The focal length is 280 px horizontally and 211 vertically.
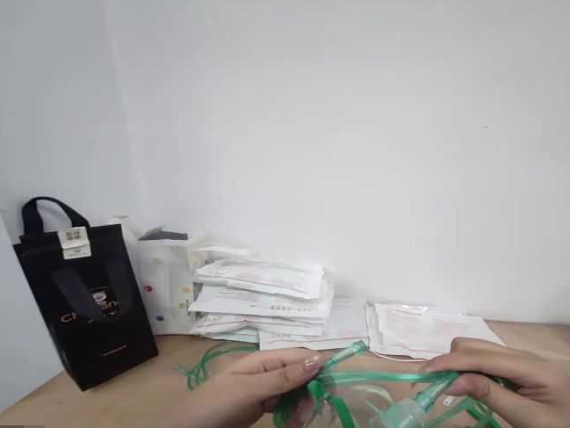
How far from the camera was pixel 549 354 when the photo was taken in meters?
0.445

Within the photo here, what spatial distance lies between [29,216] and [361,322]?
63.0cm

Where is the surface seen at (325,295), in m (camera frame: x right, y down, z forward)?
(0.082, 0.213, 0.520)

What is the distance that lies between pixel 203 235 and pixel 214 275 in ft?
0.382

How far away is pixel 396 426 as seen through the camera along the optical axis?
5.32 inches

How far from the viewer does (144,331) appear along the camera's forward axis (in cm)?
48.1

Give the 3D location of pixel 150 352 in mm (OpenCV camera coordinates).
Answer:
(-235, 325, 496)

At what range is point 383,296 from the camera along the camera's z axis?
609 mm

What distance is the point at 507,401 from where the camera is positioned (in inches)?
5.53

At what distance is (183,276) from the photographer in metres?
0.541

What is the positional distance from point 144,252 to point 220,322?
0.220m

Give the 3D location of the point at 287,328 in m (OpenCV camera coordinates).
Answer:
(0.007, 0.285, 0.498)

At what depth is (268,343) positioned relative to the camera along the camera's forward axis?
0.472m

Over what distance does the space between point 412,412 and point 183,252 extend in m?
0.476

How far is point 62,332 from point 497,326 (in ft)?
2.657

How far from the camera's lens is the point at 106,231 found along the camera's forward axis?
0.440 meters

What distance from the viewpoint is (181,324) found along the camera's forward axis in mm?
554

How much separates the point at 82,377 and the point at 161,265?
0.238m
